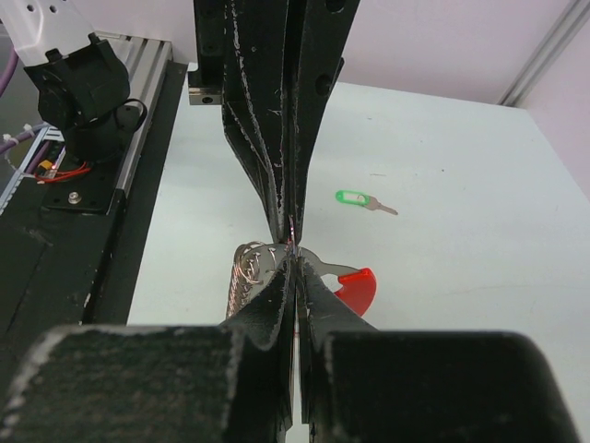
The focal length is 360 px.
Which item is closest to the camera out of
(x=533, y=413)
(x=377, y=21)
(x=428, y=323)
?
(x=533, y=413)

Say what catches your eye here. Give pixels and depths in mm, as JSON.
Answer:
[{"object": "green key", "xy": [355, 197], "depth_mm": 521}]

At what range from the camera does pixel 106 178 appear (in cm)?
45.0

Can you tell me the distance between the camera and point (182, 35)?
2.179ft

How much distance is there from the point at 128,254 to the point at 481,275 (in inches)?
17.54

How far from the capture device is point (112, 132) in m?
0.448

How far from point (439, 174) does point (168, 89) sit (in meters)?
0.474

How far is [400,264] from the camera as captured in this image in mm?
465

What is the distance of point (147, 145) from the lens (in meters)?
0.522

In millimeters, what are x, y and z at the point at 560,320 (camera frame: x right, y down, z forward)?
(334, 124, 455)

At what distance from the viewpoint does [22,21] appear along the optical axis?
0.330m

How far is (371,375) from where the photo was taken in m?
0.032

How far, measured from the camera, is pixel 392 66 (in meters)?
0.732

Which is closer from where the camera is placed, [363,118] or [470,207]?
[470,207]

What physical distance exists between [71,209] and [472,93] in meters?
0.795

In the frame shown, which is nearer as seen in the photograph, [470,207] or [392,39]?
[470,207]

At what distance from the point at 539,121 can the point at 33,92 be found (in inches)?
35.95

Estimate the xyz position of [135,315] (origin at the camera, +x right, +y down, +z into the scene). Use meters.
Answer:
(-0.167, 0.094, 0.367)
